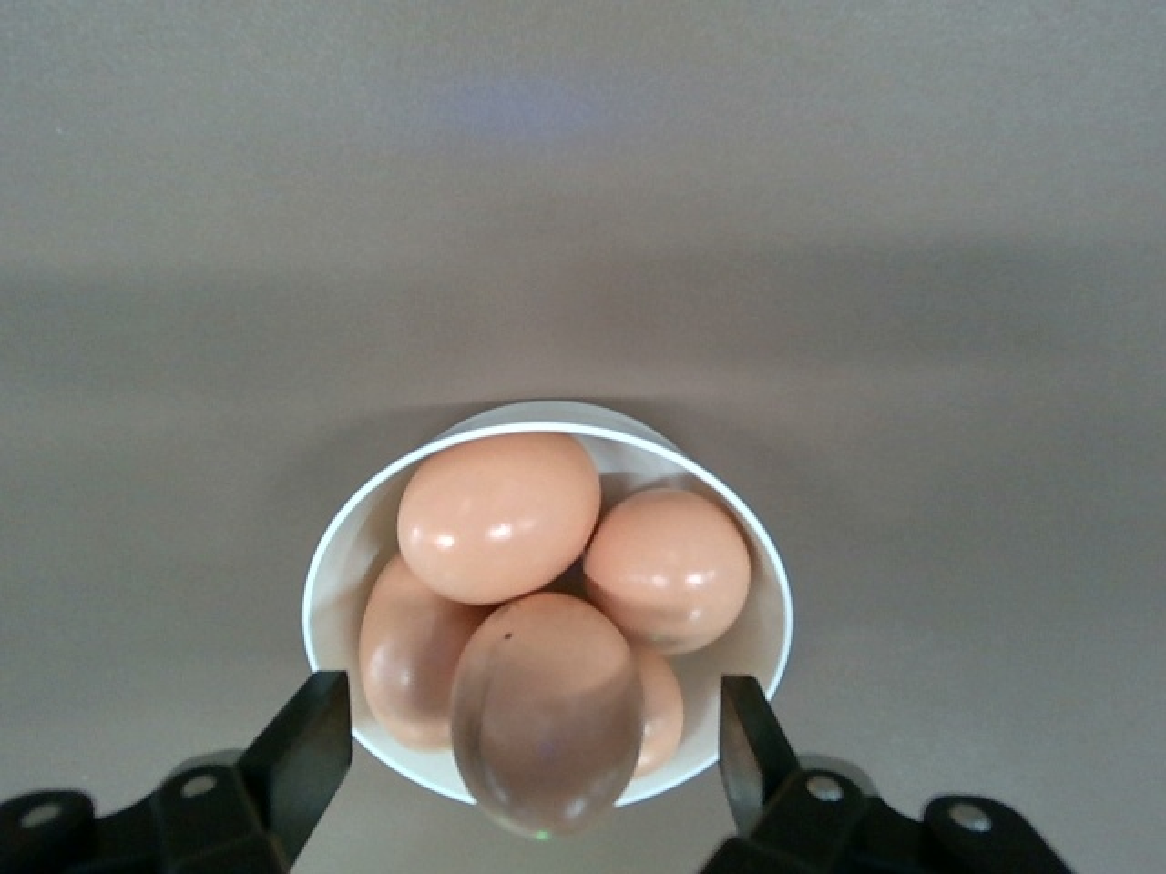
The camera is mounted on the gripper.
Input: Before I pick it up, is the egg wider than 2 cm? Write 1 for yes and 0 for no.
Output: 1
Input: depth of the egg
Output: 13.8 cm.
